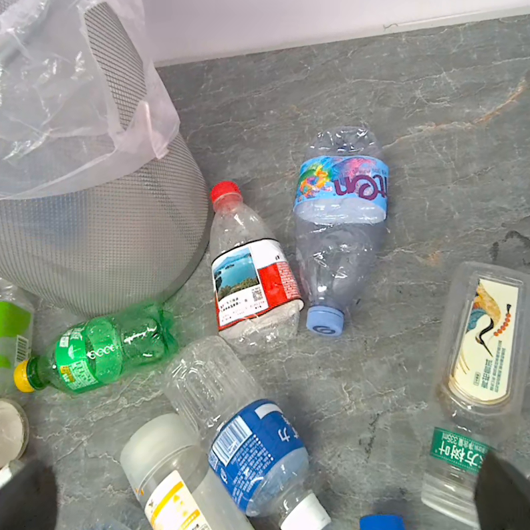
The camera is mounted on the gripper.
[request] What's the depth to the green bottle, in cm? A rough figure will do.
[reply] Approximately 41cm.
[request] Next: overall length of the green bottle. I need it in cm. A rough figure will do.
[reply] Approximately 17cm.
